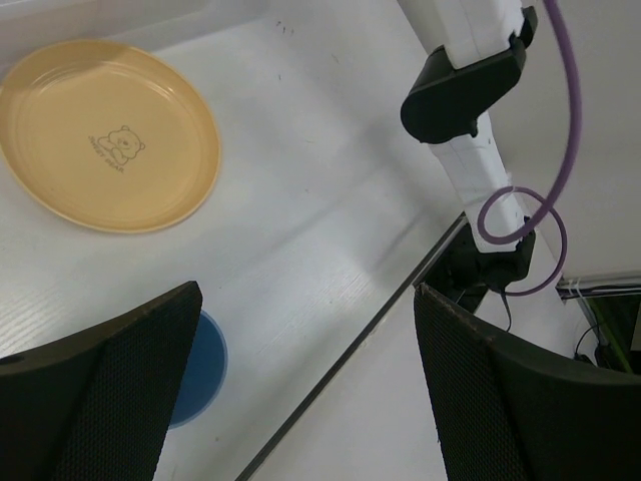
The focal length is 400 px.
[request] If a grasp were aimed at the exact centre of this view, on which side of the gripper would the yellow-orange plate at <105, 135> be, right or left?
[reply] Left.
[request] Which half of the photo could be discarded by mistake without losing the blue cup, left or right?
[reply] Right.
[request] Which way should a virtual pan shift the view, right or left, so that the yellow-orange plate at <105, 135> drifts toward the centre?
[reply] Left.
